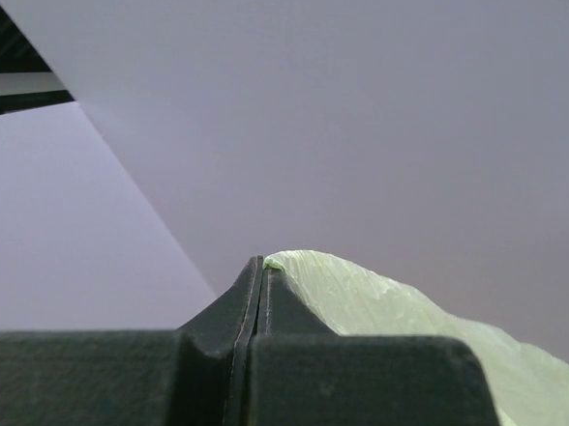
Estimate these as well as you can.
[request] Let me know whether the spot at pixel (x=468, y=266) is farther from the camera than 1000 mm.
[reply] no
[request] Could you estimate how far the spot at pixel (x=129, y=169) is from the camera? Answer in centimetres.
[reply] It's about 65.4 cm away.
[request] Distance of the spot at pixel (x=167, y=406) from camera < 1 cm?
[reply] no
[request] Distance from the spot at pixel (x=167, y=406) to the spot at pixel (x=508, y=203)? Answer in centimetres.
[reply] Around 57.9 cm, point to point.
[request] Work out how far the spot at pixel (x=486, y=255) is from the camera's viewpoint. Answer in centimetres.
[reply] Approximately 56.5 cm.
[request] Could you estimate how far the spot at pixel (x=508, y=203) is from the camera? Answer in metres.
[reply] That's 0.517 m.
